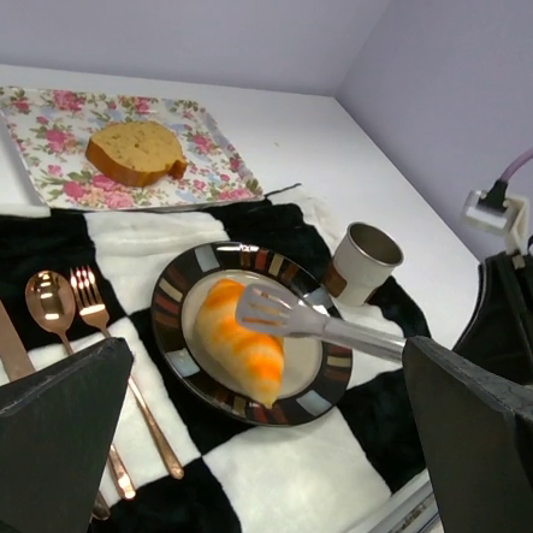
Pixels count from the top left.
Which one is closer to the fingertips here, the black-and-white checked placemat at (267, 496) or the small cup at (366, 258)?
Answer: The black-and-white checked placemat.
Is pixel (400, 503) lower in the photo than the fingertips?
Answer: Yes.
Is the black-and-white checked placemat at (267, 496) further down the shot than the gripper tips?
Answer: Yes.
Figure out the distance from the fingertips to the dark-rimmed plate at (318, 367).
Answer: 357 millimetres.
